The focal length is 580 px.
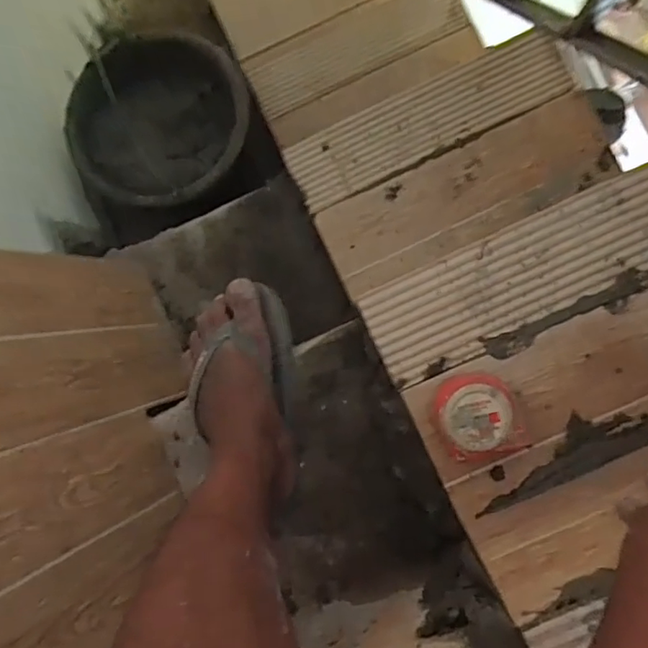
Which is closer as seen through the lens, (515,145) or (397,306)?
(397,306)

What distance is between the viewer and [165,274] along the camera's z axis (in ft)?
2.787

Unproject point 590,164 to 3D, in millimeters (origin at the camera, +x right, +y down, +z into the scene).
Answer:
(348, -209, 755)

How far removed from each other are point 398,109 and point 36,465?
0.607 metres

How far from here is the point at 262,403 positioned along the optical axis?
56.9cm

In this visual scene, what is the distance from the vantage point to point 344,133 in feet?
2.607

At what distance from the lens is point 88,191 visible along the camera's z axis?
995mm

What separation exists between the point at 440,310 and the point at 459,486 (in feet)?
0.549

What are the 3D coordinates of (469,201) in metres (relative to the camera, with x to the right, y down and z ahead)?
(0.196, -0.166, 0.781)

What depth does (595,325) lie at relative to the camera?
548 mm

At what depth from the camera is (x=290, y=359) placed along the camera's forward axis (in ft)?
1.998

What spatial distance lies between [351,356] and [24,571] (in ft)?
1.148

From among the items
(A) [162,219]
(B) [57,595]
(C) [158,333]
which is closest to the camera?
(B) [57,595]

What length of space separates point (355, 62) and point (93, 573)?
36.12 inches

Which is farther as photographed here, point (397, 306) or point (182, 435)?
point (182, 435)

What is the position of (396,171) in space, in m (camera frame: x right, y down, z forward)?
(0.098, -0.207, 0.782)

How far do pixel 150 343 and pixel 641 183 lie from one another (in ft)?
1.901

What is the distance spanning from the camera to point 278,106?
3.462 ft

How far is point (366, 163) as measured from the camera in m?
0.787

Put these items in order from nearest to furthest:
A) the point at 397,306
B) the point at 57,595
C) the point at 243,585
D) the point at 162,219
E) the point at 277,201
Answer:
the point at 243,585
the point at 57,595
the point at 397,306
the point at 277,201
the point at 162,219

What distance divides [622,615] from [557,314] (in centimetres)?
33.2

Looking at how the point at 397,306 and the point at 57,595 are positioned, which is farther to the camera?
the point at 397,306

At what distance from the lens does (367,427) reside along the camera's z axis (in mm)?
624
